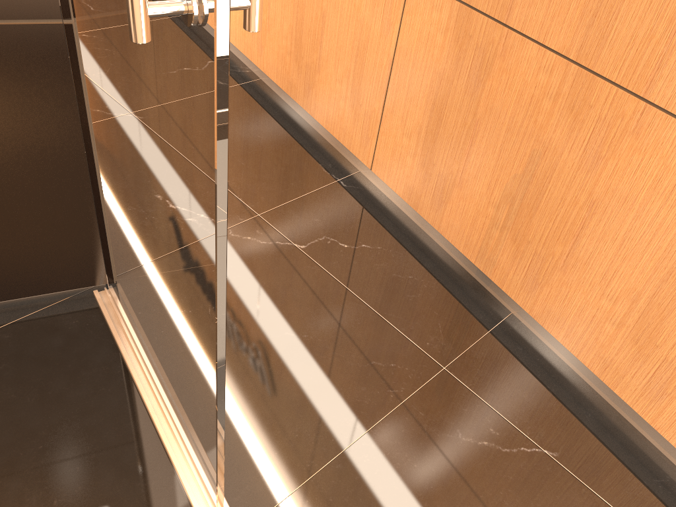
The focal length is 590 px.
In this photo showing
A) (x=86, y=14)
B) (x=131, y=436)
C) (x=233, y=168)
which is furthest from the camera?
(x=233, y=168)

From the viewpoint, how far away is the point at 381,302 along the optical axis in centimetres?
215

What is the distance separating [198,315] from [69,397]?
0.84 m

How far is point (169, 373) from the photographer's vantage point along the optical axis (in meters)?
1.49

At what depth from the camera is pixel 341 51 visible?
256cm

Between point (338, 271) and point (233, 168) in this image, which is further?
point (233, 168)

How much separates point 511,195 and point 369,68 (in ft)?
2.82

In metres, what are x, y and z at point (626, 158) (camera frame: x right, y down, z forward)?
(0.78, -0.26, 1.59)

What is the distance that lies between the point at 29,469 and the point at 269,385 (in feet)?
2.22

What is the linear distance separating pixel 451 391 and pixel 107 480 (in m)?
1.05

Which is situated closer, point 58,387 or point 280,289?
point 58,387

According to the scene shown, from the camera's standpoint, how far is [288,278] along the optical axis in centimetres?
218

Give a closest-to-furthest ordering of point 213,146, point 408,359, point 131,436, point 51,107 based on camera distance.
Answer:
1. point 213,146
2. point 51,107
3. point 131,436
4. point 408,359

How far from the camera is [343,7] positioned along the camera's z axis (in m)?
2.46

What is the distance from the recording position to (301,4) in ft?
8.92

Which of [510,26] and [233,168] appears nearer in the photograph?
[510,26]

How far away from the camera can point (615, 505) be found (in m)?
1.67

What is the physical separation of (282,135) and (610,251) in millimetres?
1743

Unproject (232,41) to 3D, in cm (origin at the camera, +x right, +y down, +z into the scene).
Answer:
(-62, -124, 344)

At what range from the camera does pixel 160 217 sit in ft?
3.71

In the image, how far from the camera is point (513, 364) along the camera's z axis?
6.61 ft

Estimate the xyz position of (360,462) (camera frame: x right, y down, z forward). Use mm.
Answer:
(65, 593, 1661)

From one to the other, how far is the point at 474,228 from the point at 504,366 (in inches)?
20.1
